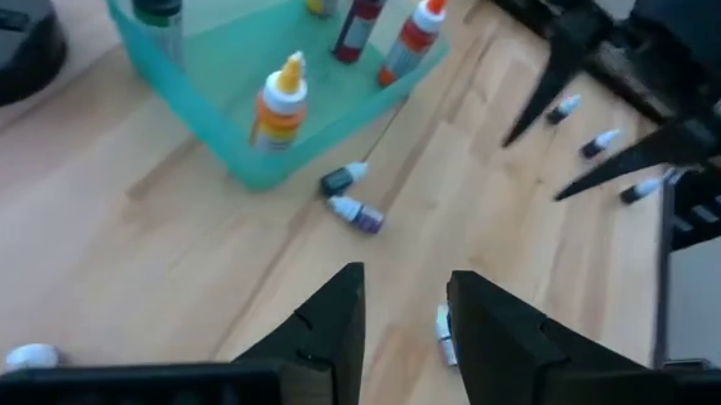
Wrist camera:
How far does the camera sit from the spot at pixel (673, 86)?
approximately 213 millimeters
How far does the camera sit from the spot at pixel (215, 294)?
approximately 293 millimeters
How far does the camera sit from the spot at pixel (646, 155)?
approximately 221 millimeters
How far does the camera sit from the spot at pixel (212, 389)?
approximately 35 millimeters
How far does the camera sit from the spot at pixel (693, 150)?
approximately 205 millimeters
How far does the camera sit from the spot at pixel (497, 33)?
approximately 578 millimeters
